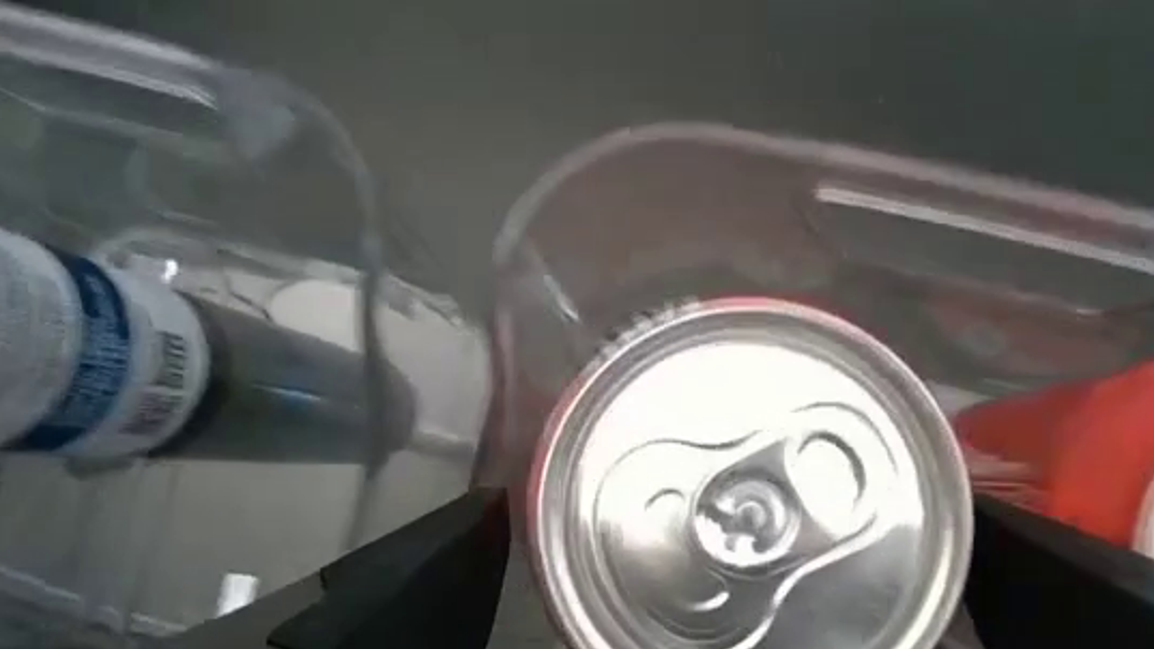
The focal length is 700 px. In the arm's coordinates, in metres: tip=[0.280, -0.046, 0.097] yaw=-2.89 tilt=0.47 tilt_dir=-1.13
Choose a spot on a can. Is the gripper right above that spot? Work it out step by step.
Can: pixel (753, 525)
Spot straight below the gripper: (733, 508)
Gap right in the picture ≈ 0.002 m
Gap up in the picture ≈ 0.000 m
Picture right, in the arm's axes = (cos(yaw), sin(yaw)) = (cos(-2.89), sin(-2.89)) = (-0.969, -0.249)
Picture up, in the arm's axes = (-sin(yaw), cos(yaw)) = (0.249, -0.969)
Move = gap right · picture right + gap up · picture up = 0.002 · (-0.969, -0.249) + 0.000 · (0.249, -0.969) = (-0.002, 0.000) m
Target = tip + move = (0.280, -0.046) + (-0.002, 0.000) = (0.278, -0.046) m
Distance to move = √((-0.002)² + 0.000²) = 0.002 m
Lined up (within 0.02 m)? 0.002 < 0.02, so yes
